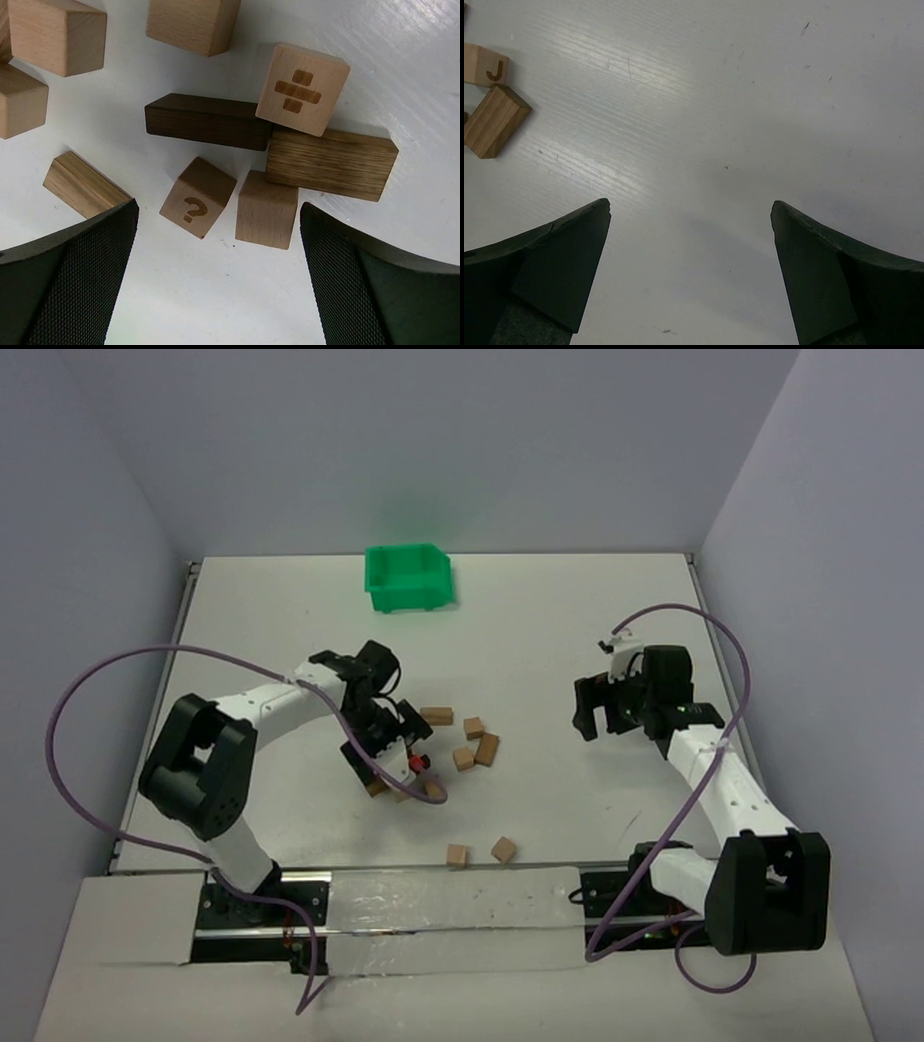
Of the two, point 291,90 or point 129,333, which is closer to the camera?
point 291,90

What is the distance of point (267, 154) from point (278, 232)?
4.0cm

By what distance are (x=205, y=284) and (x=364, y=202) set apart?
136mm

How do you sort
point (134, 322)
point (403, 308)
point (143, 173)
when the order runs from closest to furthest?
point (403, 308) < point (143, 173) < point (134, 322)

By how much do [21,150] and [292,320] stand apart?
0.243m

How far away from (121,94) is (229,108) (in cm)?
7.1

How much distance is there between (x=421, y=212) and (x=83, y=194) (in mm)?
209

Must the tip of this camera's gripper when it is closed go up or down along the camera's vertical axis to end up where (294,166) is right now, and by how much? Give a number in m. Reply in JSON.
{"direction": "up", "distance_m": 0.021}

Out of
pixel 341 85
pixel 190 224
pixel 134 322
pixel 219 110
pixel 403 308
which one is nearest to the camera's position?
pixel 403 308

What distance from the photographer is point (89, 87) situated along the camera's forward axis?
0.549ft

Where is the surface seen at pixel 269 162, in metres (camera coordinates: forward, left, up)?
(0.146, -0.021, 0.006)

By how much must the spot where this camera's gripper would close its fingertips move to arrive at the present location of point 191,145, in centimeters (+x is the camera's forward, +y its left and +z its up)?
(2.0, 1.7, 3.5)

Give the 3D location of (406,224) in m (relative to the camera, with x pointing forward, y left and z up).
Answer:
(0.158, -0.101, -0.029)

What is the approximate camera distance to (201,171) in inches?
6.35

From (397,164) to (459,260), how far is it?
7.3cm

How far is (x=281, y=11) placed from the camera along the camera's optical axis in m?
0.126

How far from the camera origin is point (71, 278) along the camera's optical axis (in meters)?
0.089

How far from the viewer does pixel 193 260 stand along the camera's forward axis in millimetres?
214

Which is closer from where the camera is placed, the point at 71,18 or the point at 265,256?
the point at 71,18

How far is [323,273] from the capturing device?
0.111 m

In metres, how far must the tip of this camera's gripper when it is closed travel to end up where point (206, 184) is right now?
0.015

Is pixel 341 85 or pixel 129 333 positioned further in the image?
pixel 129 333

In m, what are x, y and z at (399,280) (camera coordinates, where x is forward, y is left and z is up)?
(0.062, -0.038, -0.024)

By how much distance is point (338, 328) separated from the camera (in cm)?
9.7

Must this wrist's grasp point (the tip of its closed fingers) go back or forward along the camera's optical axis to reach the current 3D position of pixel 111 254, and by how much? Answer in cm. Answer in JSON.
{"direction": "back", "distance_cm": 3.1}

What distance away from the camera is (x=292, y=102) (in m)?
0.115

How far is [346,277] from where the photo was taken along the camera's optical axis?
0.296 ft
